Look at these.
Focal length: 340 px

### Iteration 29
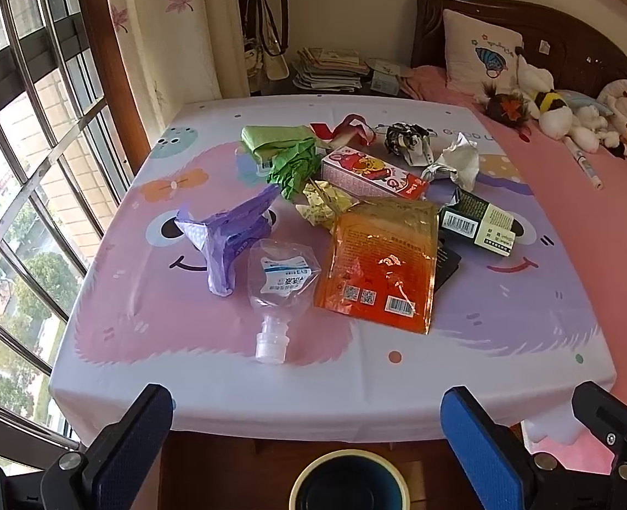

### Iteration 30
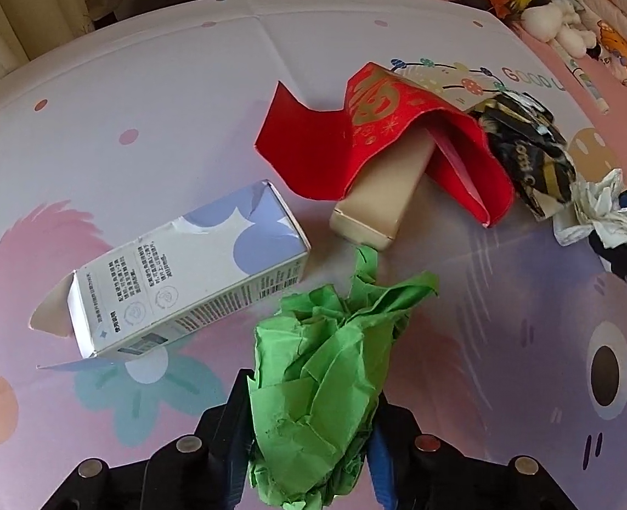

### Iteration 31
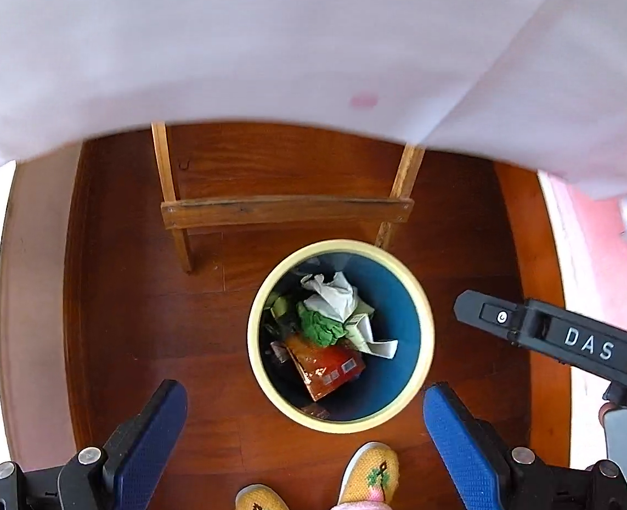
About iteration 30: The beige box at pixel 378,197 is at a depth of 5.0 inches.
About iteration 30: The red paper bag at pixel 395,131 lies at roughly 4.3 inches from the camera.

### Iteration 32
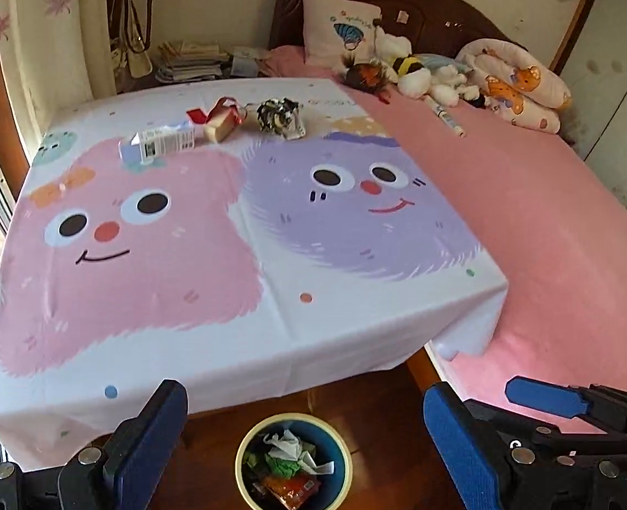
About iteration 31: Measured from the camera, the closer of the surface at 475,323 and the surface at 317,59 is the surface at 317,59.
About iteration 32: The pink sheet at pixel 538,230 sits 31.2 inches from the camera.
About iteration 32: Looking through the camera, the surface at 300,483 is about 24.6 inches away.
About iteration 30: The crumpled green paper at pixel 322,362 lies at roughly 3.0 inches from the camera.
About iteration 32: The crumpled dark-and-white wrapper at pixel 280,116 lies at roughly 19.6 inches from the camera.
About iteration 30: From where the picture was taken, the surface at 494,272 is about 6.4 inches away.
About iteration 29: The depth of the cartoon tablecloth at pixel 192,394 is 9.1 inches.
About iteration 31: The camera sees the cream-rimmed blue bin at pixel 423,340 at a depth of 16.2 inches.
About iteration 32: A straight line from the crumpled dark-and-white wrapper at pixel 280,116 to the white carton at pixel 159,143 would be 7.4 inches long.
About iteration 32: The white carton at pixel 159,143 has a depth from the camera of 17.4 inches.
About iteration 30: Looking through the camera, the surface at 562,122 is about 9.4 inches away.
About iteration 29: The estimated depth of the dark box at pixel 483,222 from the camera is 13.1 inches.
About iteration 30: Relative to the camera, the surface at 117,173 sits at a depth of 6.3 inches.
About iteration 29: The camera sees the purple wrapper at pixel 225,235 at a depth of 11.2 inches.
